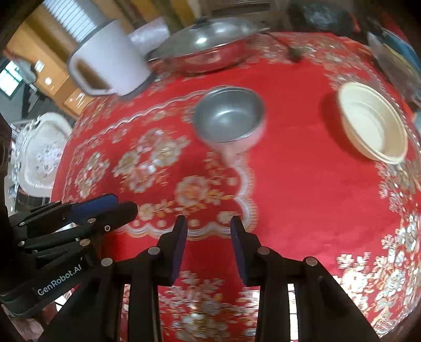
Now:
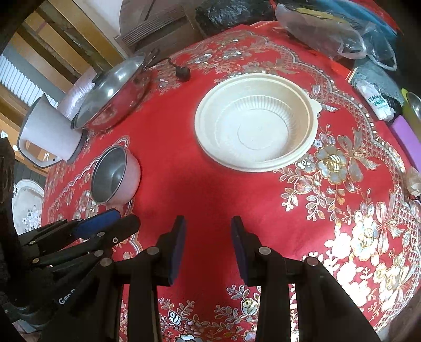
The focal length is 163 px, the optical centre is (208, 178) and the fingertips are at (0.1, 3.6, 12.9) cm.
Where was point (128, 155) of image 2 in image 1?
[260, 103]
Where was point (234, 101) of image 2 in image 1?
[352, 101]
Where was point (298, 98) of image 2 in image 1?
[395, 122]
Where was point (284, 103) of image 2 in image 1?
[382, 119]
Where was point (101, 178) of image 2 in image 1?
[210, 113]
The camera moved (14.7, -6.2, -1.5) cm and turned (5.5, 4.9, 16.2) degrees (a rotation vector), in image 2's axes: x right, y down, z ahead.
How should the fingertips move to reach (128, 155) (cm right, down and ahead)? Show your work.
In image 1: (260, 103)
Lens distortion: too large to triangulate
Depth ≈ 22.6 cm
Right of the camera ≈ -12.3 cm
Down from the camera ≈ -3.6 cm
From the fingertips = (right, down, depth) − fingertips = (-12.3, -3.6, 22.6) − (0.1, 3.6, 12.9) = (-12.4, -7.2, 9.7) cm
Is that point where the fingertips would close? no
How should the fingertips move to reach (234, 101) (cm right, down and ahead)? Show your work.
In image 1: (352, 101)
Lens distortion: too large to triangulate
Depth ≈ 21.5 cm
Right of the camera ≈ 3.7 cm
Down from the camera ≈ -11.2 cm
From the fingertips = (right, down, depth) − fingertips = (3.7, -11.2, 21.5) − (0.1, 3.6, 12.9) = (3.6, -14.8, 8.6) cm
Is that point where the fingertips would close? no
